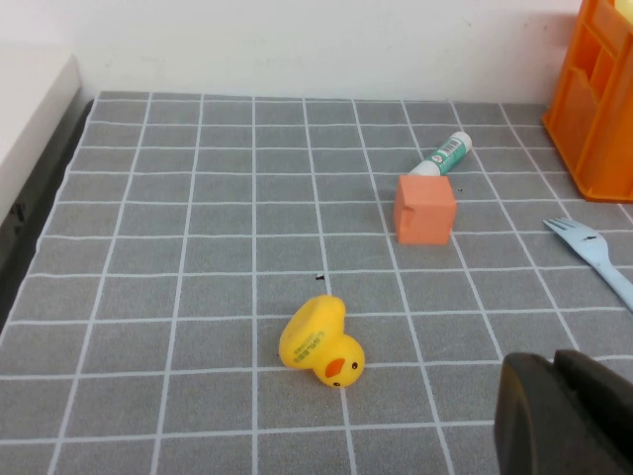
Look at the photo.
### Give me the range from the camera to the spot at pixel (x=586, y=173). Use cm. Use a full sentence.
Relative to the camera, the spot at pixel (x=586, y=173) sits at a depth of 49.1cm.

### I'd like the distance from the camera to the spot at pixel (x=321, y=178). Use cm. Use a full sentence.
From where the picture was taken, the spot at pixel (x=321, y=178) is about 50.1cm away.

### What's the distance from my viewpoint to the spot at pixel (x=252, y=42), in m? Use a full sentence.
The z-distance from the camera to the spot at pixel (x=252, y=42) is 0.578m.

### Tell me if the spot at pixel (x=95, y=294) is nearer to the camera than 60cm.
Yes.

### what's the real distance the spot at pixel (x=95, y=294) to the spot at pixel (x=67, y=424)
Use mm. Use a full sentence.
The direct distance between the spot at pixel (x=95, y=294) and the spot at pixel (x=67, y=424) works out to 96mm.

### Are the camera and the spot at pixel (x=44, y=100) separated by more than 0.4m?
Yes.

